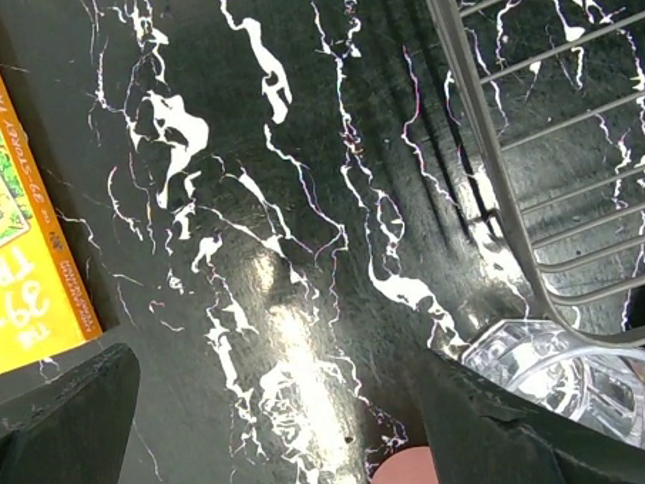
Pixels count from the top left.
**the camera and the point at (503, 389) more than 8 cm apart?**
Yes.

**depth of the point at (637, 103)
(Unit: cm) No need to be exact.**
27 cm.

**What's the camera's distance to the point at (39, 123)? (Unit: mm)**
288 mm.

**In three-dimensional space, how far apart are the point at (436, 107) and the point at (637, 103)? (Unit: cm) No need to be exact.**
9 cm.

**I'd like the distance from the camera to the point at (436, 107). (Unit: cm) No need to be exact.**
28 cm.

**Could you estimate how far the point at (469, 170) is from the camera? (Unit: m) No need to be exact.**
0.28 m.

